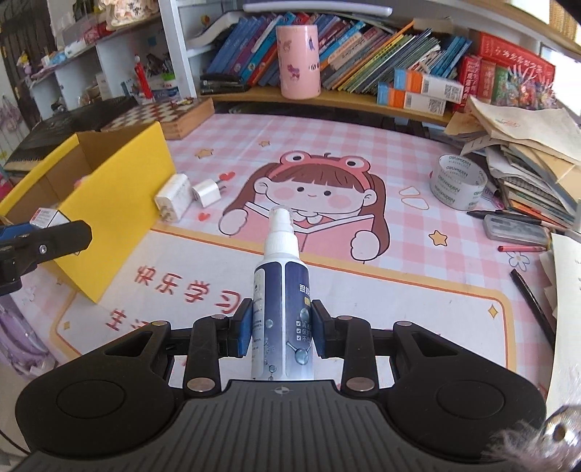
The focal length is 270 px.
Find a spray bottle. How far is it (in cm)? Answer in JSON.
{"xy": [281, 310], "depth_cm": 11.7}
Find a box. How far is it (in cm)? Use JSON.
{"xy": [128, 163], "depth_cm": 27.3}
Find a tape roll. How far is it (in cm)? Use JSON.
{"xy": [456, 182], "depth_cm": 29.4}
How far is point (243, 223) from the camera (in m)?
0.33
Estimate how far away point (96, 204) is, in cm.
24.2
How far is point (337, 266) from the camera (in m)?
0.28
